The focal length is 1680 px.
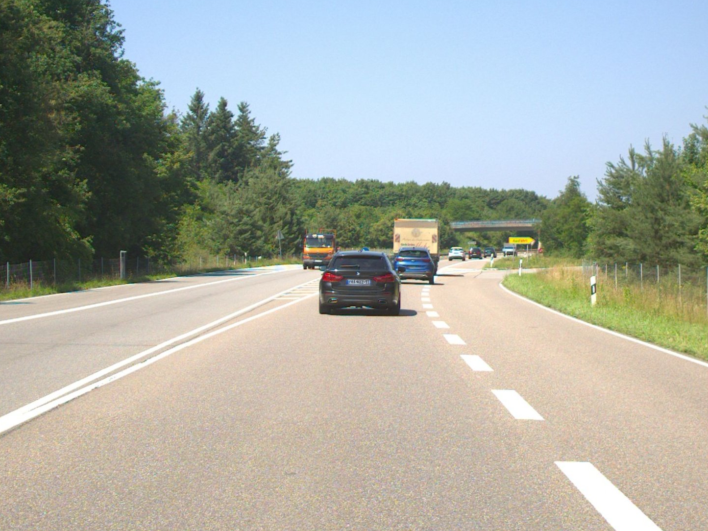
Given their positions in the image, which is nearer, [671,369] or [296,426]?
[296,426]

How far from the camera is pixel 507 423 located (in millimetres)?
14526

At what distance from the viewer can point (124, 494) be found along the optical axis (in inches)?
405

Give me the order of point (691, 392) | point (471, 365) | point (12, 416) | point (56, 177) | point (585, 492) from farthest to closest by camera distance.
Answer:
point (56, 177)
point (471, 365)
point (691, 392)
point (12, 416)
point (585, 492)

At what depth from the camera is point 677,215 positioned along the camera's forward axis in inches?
2927

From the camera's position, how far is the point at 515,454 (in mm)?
12290

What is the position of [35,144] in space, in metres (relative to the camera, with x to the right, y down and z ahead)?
(-12.56, -4.75, 66.21)

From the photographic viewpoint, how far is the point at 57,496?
1000cm

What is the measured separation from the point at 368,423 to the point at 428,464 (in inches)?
98.5

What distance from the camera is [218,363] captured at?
69.9 feet

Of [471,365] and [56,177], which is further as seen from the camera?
[56,177]

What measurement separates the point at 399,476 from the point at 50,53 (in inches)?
2334

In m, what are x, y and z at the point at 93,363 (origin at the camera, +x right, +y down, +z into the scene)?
(-3.28, 1.22, 21.10)

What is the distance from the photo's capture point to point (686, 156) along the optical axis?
79159 millimetres

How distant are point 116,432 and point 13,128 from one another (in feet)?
176

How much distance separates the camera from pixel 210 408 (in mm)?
15486

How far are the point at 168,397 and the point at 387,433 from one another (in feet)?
12.4

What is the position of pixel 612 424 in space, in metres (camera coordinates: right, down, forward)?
(2.25, 1.38, 14.59)

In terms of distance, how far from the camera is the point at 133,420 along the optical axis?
14.4 m

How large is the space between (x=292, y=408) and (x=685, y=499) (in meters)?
5.95

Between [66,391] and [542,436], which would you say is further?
[66,391]

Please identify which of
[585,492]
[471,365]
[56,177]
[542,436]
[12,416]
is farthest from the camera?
[56,177]

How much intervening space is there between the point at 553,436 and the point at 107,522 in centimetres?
534
